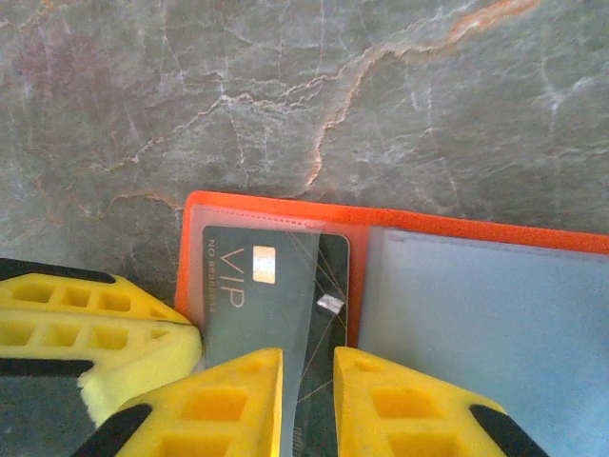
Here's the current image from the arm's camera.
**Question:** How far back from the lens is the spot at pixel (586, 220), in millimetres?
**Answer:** 82 millimetres.

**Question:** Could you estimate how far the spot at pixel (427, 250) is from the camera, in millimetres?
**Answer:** 91 millimetres.

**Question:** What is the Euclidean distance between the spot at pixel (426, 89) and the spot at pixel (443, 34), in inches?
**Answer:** 0.5 inches.

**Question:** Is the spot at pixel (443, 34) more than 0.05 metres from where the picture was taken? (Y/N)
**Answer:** Y.

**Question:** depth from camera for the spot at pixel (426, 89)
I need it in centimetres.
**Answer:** 9.7 centimetres.

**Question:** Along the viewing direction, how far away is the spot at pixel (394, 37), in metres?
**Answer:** 0.101 metres.

